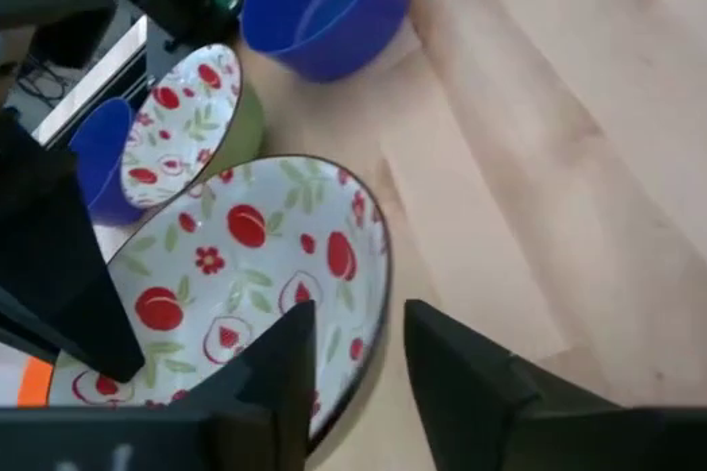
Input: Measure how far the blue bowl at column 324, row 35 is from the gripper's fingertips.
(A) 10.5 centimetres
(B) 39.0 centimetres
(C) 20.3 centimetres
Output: C
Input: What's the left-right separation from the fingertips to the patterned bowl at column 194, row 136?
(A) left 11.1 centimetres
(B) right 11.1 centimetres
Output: A
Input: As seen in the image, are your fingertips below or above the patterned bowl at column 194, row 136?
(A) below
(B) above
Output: A
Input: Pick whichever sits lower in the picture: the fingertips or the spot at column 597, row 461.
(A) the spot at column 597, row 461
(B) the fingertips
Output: A
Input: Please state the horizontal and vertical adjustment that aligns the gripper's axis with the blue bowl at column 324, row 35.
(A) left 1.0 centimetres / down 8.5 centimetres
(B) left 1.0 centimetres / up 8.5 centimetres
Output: B
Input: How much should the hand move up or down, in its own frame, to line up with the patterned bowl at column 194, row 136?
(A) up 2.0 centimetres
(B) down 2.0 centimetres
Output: A
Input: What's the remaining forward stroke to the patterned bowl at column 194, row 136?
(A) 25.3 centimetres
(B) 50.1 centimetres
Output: A
